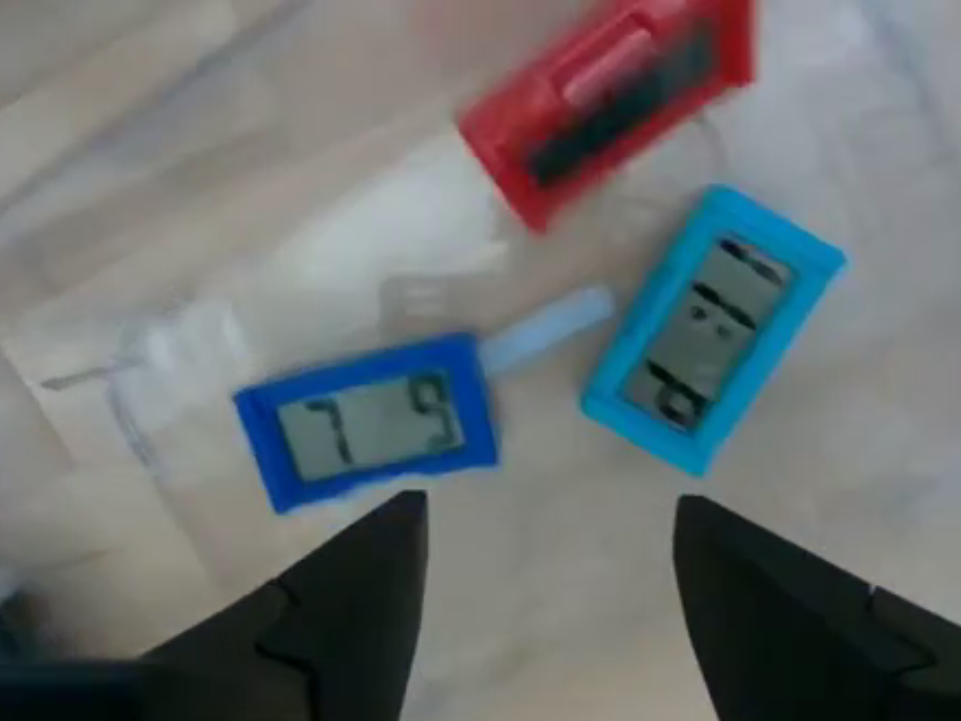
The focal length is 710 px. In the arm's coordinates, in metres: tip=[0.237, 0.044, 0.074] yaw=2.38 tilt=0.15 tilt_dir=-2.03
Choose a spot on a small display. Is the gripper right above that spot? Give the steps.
Small display: at (370, 420)
Going straight down, the gripper lands at: (535, 407)
Offset right in the picture ≈ -0.043 m
Offset up in the picture ≈ -0.001 m
Picture right, in the arm's axes = (cos(yaw), sin(yaw)) = (cos(2.38), sin(2.38)) = (-0.724, 0.690)
Picture up, in the arm's axes = (-sin(yaw), cos(yaw)) = (-0.690, -0.724)
Move = offset right * picture right + offset up * picture up = -0.043 * (-0.724, 0.690) + (-0.001) * (-0.690, -0.724) = (0.032, -0.029) m
Goal = tip + move = (0.237, 0.044) + (0.032, -0.029) = (0.269, 0.015) m
Length of the move = sqrt(0.032^2 + (-0.029)^2) = 0.043 m
Lined up (within 0.02 m)? 0.043 >= 0.02, so no
